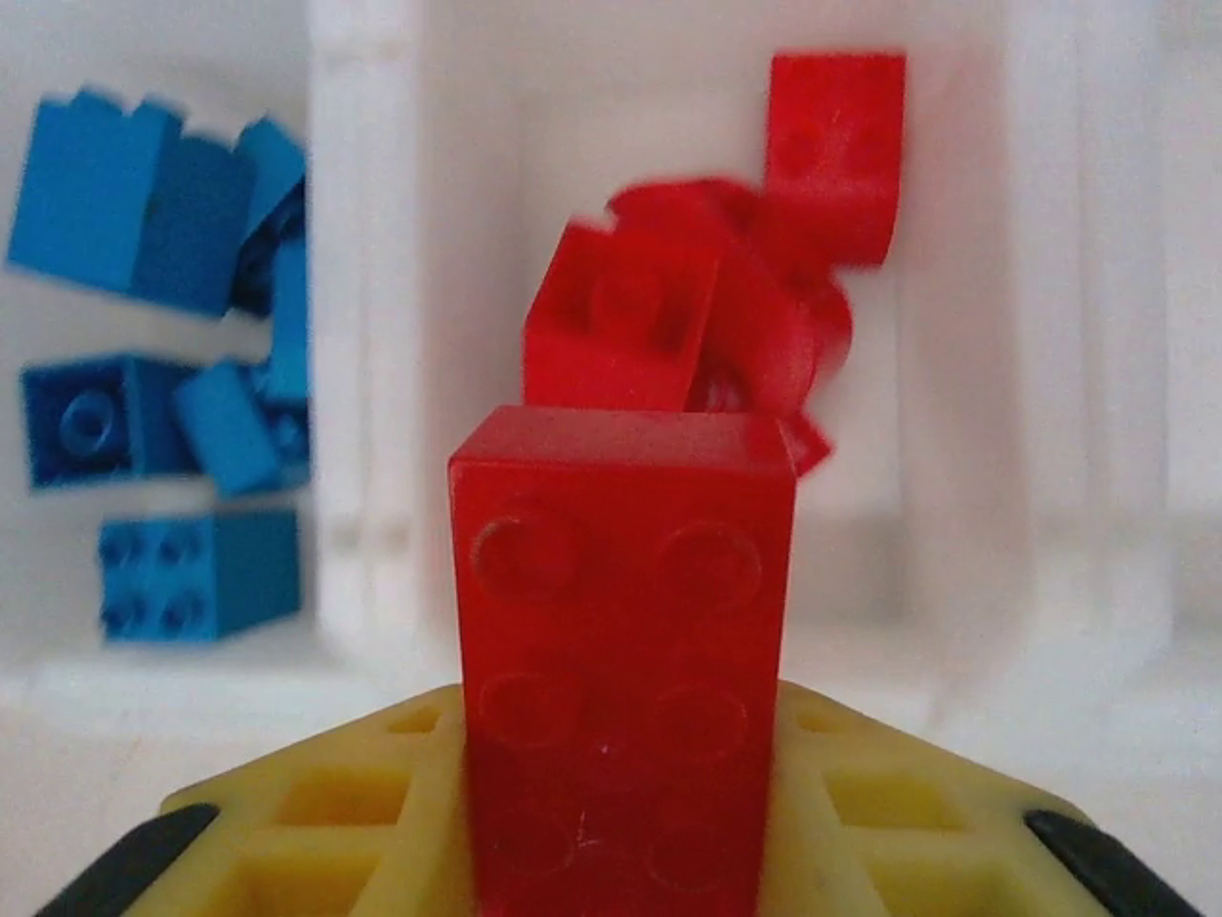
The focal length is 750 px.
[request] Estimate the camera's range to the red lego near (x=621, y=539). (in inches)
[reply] 2.7 inches
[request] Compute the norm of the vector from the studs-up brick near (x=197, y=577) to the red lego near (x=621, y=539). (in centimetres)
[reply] 15.4 centimetres
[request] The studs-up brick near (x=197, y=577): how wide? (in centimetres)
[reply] 3.0 centimetres
